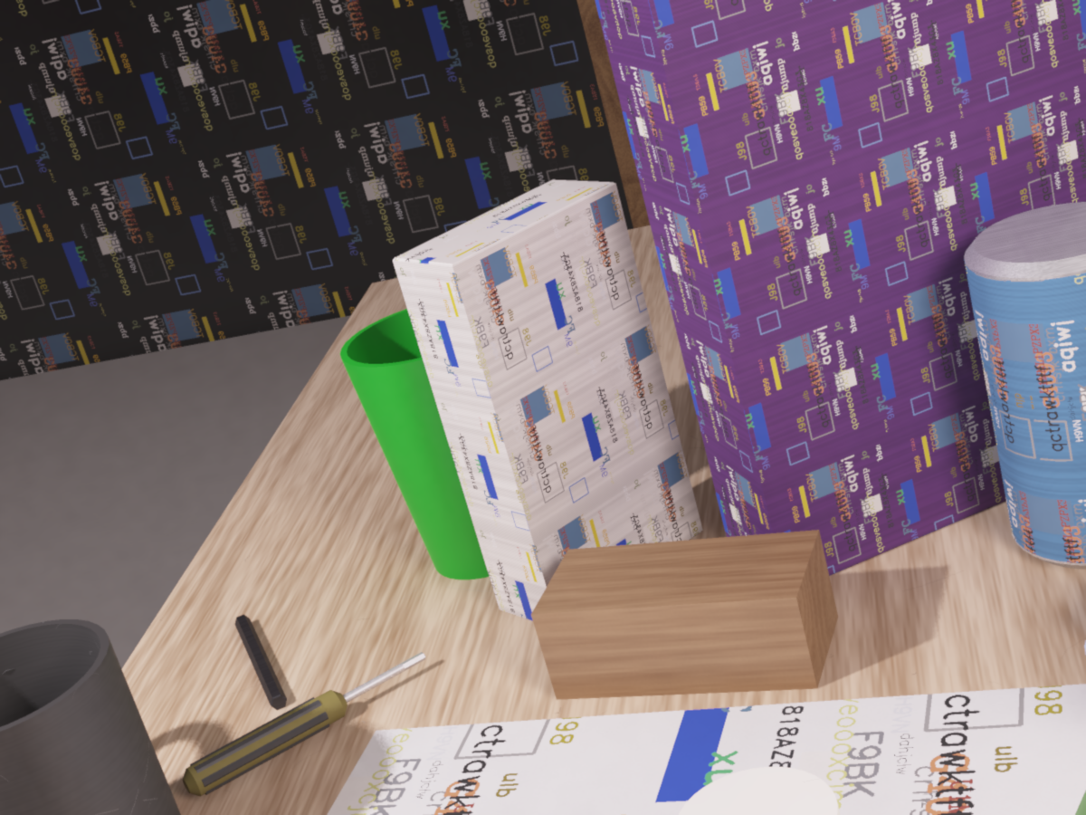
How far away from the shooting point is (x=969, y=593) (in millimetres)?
638

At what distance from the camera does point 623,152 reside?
3025 millimetres

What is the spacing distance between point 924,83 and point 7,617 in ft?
7.298

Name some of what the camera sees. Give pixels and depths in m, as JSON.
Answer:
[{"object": "screwdriver", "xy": [278, 735], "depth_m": 0.655}, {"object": "block", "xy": [688, 617], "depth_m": 0.610}]

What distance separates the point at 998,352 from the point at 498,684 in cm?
22.6

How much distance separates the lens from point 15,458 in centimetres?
326.1

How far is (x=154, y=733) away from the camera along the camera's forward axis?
0.700 metres

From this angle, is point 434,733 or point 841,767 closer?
point 841,767

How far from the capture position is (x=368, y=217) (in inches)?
135.72

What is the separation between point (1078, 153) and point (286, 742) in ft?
1.239

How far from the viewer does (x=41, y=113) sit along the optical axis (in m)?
3.486

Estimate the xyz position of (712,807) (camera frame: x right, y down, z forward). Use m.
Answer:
(0.031, 0.074, 0.317)

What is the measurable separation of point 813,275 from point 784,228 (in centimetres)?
2.2

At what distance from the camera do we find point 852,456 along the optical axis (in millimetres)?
664

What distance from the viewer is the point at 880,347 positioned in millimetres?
654

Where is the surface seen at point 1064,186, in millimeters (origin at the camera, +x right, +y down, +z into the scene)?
(201, -85, 661)

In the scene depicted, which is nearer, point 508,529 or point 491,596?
point 508,529

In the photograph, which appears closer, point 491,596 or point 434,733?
point 434,733
